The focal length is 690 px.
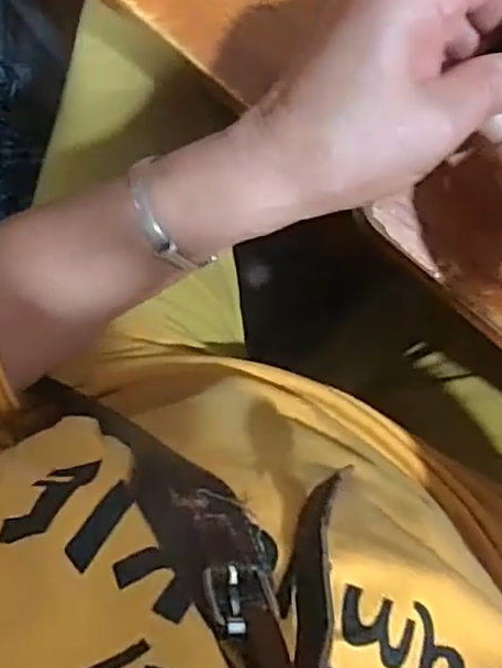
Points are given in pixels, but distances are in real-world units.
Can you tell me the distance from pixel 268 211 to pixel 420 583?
15.1 cm

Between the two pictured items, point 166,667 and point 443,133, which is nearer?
point 166,667

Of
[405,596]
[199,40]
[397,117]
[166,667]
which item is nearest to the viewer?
[166,667]

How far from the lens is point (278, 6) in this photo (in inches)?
13.54

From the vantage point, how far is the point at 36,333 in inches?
11.20

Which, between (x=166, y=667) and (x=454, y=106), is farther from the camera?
(x=454, y=106)

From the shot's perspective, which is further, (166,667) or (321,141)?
(321,141)

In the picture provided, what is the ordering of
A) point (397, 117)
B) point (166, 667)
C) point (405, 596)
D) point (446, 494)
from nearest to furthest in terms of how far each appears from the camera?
point (166, 667)
point (397, 117)
point (405, 596)
point (446, 494)

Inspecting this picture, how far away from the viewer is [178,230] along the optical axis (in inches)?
10.05

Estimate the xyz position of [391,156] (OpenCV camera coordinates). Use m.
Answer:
(0.049, -0.063, 0.242)

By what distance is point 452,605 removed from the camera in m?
0.283

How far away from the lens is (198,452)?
294mm

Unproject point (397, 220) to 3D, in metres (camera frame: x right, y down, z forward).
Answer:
(0.075, -0.060, 0.360)

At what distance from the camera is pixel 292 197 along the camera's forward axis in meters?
0.250

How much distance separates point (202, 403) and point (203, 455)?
49mm

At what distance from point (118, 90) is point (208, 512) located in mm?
291

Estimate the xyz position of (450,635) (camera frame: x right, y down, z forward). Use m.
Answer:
(0.071, 0.107, 0.274)

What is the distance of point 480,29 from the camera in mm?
274

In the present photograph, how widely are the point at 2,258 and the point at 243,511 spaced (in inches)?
5.45

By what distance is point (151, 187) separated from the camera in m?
0.254

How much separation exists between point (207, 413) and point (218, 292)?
0.180 meters

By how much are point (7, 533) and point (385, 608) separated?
0.136 meters

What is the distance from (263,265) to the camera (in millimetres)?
940
